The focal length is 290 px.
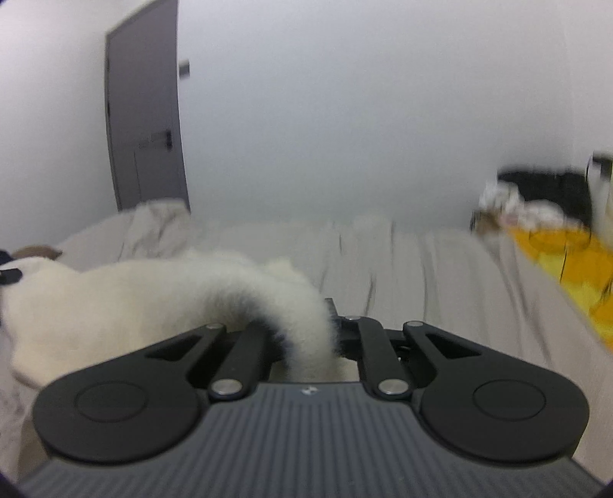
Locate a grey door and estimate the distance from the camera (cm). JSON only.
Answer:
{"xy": [144, 126], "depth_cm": 155.2}

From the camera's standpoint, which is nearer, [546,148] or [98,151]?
[546,148]

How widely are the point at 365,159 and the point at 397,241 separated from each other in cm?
59.2

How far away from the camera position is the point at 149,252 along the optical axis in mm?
747

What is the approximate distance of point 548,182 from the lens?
2.612 feet

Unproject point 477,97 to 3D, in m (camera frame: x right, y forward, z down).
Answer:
(0.699, 0.924, -0.616)

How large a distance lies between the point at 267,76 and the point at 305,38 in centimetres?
26.2

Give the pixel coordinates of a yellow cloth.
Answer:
(567, 264)

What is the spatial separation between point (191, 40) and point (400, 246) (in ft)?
5.238

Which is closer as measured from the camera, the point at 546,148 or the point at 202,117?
the point at 546,148

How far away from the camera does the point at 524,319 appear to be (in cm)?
36.0

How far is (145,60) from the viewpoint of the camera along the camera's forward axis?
1387 millimetres

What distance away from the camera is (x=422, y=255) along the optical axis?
632mm

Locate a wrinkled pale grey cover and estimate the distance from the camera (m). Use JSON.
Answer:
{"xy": [422, 268], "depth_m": 0.580}

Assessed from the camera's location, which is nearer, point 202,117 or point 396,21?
point 396,21

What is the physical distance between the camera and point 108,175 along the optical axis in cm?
179.3

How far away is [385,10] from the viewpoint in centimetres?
90.5

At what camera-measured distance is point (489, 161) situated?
0.998 metres

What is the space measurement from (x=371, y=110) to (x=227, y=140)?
2.422ft

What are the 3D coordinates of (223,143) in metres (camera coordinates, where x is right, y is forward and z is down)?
(-0.450, 1.373, -0.533)
